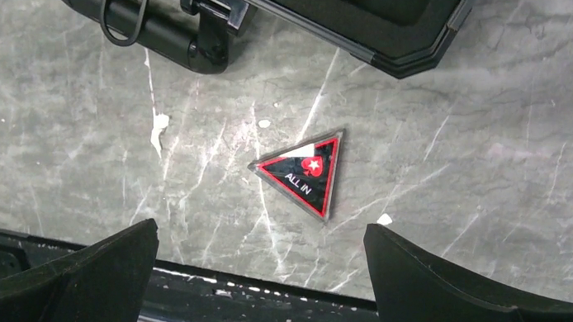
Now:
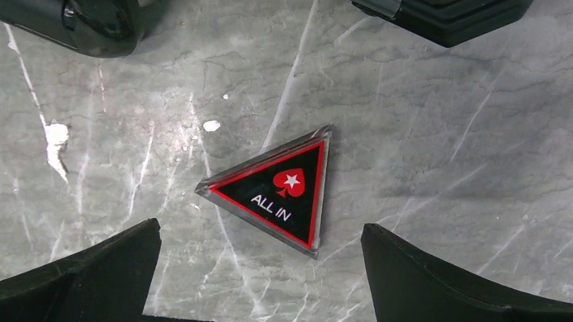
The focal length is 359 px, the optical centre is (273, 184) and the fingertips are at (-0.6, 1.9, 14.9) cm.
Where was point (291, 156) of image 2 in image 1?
[315, 147]
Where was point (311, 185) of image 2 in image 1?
[327, 169]
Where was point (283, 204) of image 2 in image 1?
[307, 181]
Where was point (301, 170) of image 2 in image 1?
[321, 157]
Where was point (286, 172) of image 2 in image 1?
[311, 158]
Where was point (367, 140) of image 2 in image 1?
[366, 141]
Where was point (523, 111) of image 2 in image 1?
[472, 129]
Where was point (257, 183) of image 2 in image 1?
[290, 165]
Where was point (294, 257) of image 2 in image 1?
[311, 225]
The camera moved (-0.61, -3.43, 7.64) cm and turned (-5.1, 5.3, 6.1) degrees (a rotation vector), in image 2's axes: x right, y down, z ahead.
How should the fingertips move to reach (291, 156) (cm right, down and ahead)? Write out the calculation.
Match in image 1: (315, 147)
Lens distortion: small
Without the rotation = (315, 147) rotated by (5.1, -5.3, -6.1) degrees = (276, 112)
Disparity in y = 112 - 156 = -44 px
Pixels from centre = 112 - 184 = -72 px
Depth = (focal length * move down - pixels from centre * move ahead) / disparity = (359 * (-3.43) - (-72) * 7.64) / (-44) = (-1231.37 - (-550.08)) / (-44) = -681.29 / (-44) = 15.5 cm
Right of the camera = (x - centre x) * depth / focal length = (291 - 273) * 15.5 / 359 = 0.8 cm
Down from the camera = (y - centre y) * depth / focal length = (156 - 184) * 15.5 / 359 = -1.2 cm
Offset = (right, down, depth) - fingertips = (0.8, -1.2, 15.5) - (-0.6, 1.9, 14.9) = (1.4, -3.1, 0.6) cm
Between the fingers? no
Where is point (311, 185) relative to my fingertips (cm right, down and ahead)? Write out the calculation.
Match in image 1: (327, 169)
Lens distortion: small
Without the rotation = (327, 169) rotated by (5.1, -5.3, -6.1) degrees = (290, 133)
Disparity in y = 133 - 185 = -52 px
Pixels from centre = 133 - 184 = -51 px
Depth = (focal length * move down - pixels from centre * move ahead) / disparity = (359 * (-3.43) - (-51) * 7.64) / (-52) = (-1231.37 - (-389.64)) / (-52) = -841.73 / (-52) = 16.2 cm
Right of the camera = (x - centre x) * depth / focal length = (311 - 273) * 16.2 / 359 = 1.7 cm
Down from the camera = (y - centre y) * depth / focal length = (185 - 184) * 16.2 / 359 = 0.0 cm
Offset = (right, down, depth) - fingertips = (1.7, 0.0, 16.2) - (-0.6, 1.9, 14.9) = (2.3, -1.9, 1.3) cm
Between the fingers? no
